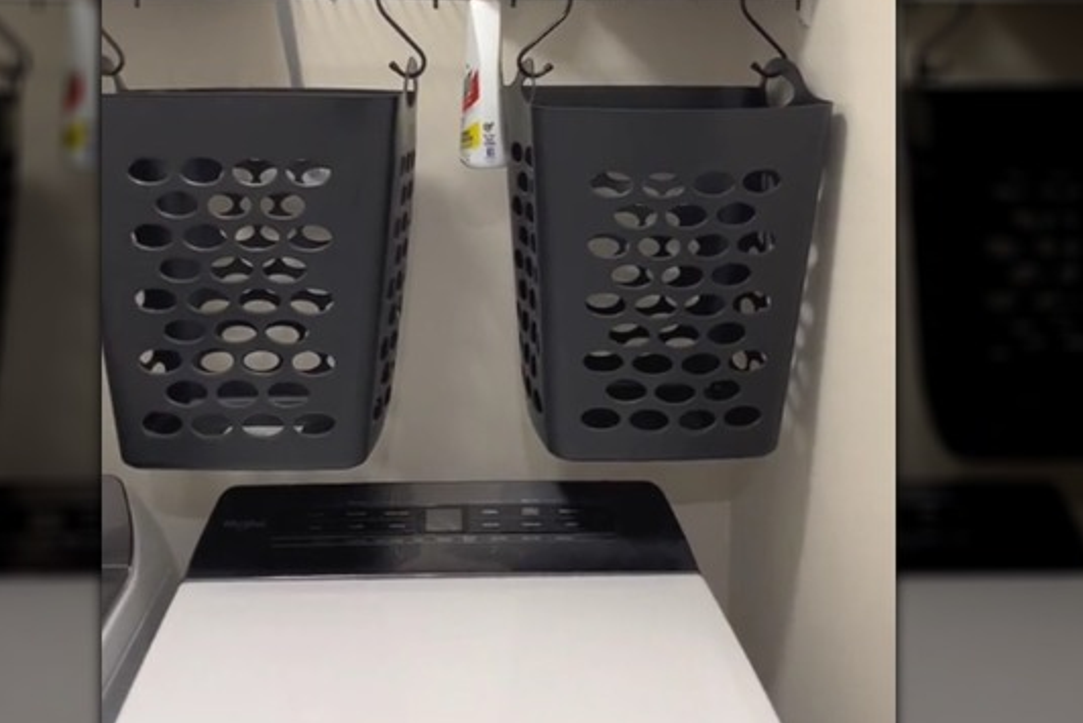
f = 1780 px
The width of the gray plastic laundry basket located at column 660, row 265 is 0.35 metres.
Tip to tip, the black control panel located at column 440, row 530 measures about 0.63 metres.
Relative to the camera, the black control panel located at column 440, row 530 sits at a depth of 2.37 metres.
